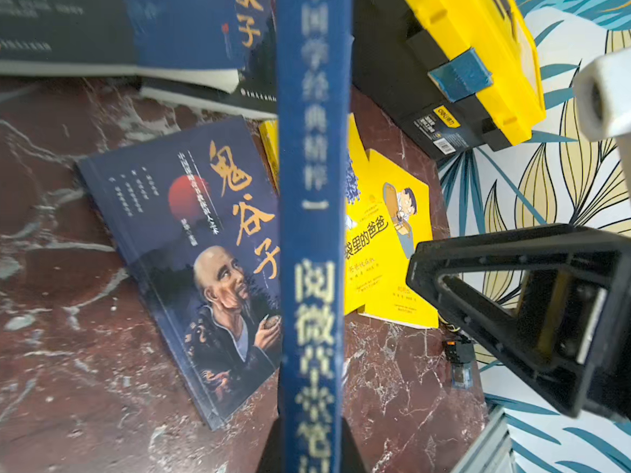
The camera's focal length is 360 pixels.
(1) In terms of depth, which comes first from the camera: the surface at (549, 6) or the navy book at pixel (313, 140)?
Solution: The navy book at pixel (313, 140).
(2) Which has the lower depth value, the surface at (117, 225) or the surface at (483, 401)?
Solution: The surface at (117, 225).
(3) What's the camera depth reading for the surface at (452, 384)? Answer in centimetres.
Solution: Roughly 57.3 centimetres.
